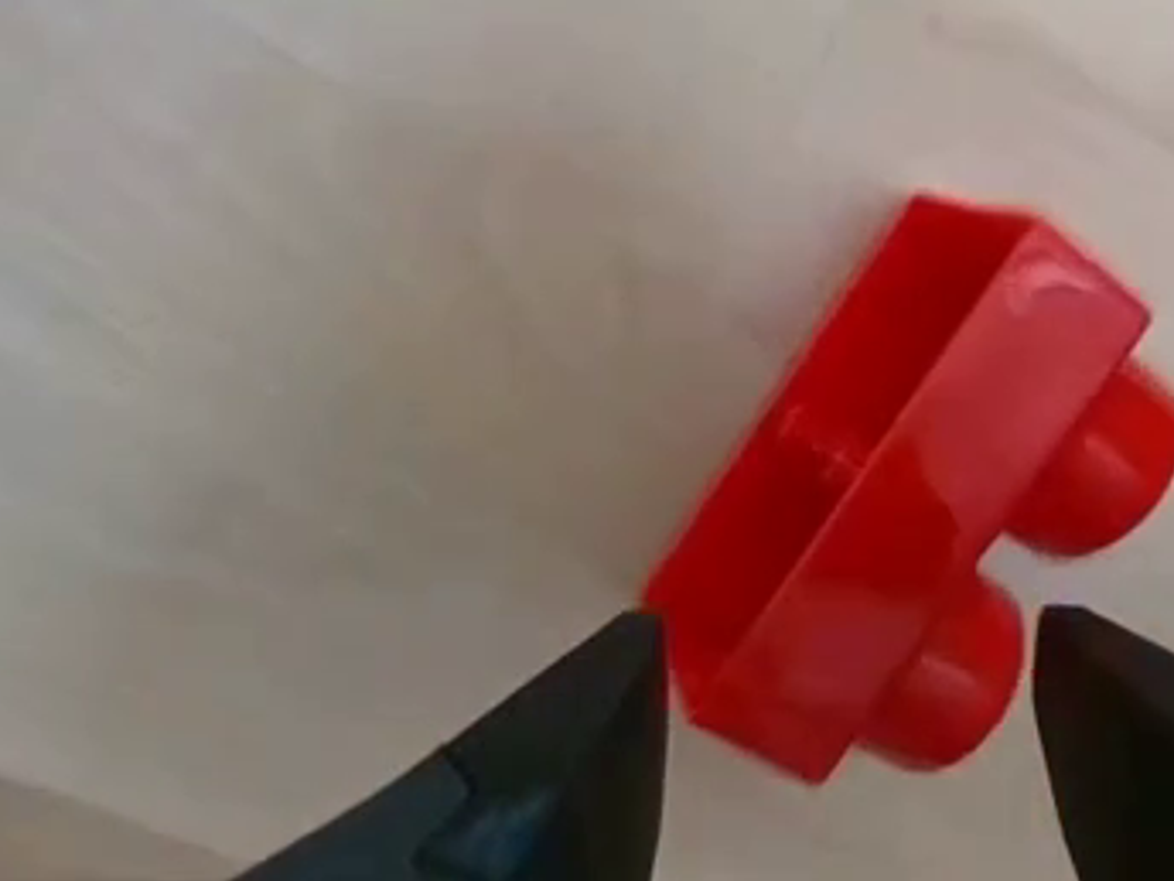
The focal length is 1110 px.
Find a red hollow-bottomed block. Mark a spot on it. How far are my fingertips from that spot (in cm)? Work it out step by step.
Where the fingertips would meet: at (841, 655), depth ≈ 10.9 cm
Red hollow-bottomed block: at (967, 418), depth ≈ 11.6 cm
Forward = object depth − fingertip depth = 11.6 − 10.9 = 0.7 cm
Right of the fingertips ≈ 1.4 cm
Down from the fingertips ≈ -2.4 cm
Straight-line distance = √(forward² + right² + down²) = √(0.7² + 1.4² + (-2.4)²) = 2.9 cm
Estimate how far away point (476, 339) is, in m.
0.137
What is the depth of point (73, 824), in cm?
14.2
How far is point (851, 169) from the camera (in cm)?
13.9
